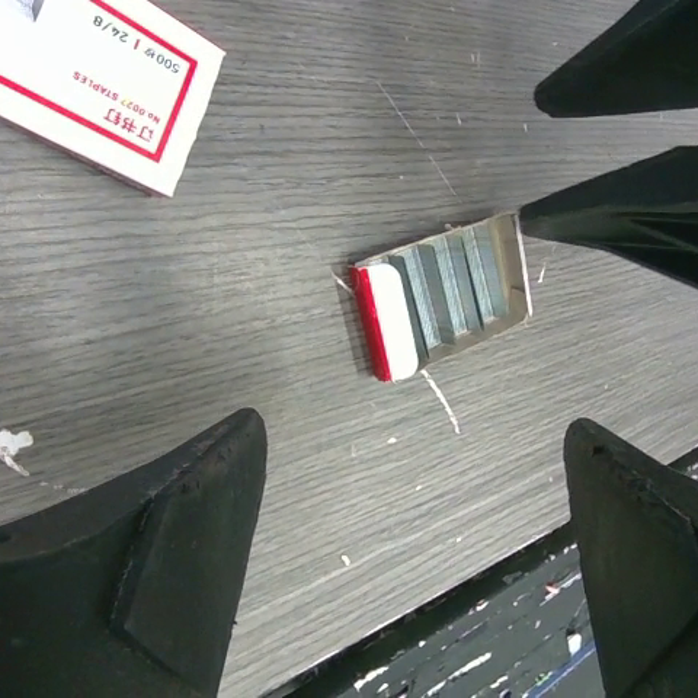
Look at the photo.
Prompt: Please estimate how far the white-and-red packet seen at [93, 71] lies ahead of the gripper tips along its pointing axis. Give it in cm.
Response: 5.1 centimeters more.

